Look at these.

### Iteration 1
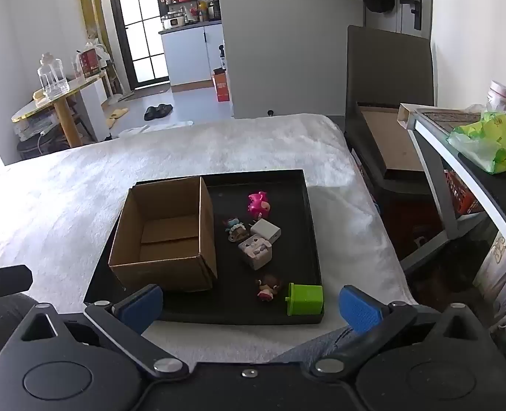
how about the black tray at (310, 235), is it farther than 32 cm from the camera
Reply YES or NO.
YES

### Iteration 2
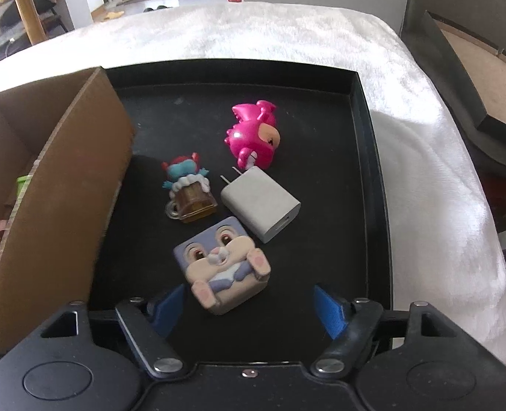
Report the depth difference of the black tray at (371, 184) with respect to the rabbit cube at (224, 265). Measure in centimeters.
5.1
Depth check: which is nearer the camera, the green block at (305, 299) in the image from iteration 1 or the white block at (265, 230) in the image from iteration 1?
green block
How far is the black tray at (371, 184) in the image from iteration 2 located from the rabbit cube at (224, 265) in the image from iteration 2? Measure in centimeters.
12.7
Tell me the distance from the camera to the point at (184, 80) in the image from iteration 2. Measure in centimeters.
28.1
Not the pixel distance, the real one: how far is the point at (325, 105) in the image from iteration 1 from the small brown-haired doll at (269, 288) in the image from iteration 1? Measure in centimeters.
169.3
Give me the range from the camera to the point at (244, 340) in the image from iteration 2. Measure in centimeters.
15.4
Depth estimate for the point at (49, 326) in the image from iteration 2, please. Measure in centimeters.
6.3
